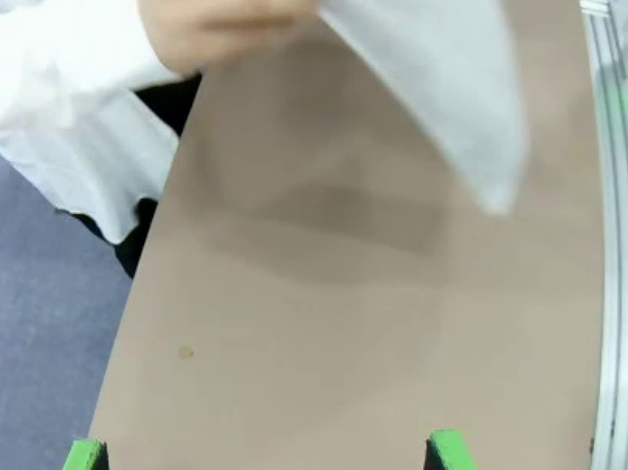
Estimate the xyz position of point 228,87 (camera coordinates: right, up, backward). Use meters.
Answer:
(-0.128, 0.229, -0.843)

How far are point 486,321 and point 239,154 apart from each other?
402 mm

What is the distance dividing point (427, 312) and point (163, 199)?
39.1 centimetres

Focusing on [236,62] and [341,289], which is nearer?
[341,289]

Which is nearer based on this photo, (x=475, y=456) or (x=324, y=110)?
(x=475, y=456)

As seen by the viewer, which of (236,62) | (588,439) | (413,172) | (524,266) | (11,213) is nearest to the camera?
(588,439)

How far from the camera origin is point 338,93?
808 millimetres

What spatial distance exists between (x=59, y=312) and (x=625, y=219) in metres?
1.64

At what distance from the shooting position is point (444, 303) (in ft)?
2.15

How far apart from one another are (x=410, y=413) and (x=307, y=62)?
21.02 inches

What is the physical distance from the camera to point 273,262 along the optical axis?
2.319 ft

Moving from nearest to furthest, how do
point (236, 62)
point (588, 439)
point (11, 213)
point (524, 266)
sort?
1. point (588, 439)
2. point (524, 266)
3. point (236, 62)
4. point (11, 213)

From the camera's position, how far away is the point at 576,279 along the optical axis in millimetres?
648

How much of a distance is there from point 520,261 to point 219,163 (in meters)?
0.43

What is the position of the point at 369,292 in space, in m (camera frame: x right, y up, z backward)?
(0.068, -0.068, -0.675)

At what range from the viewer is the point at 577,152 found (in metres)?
0.72

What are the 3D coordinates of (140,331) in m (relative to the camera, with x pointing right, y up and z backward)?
(-0.222, -0.121, -0.689)

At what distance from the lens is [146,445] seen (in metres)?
0.62

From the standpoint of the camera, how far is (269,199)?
0.75m

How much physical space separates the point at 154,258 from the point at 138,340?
0.11 meters

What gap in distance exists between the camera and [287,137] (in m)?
0.79

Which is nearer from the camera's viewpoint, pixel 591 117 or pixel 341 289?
pixel 341 289

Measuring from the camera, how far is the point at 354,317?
66.3 centimetres
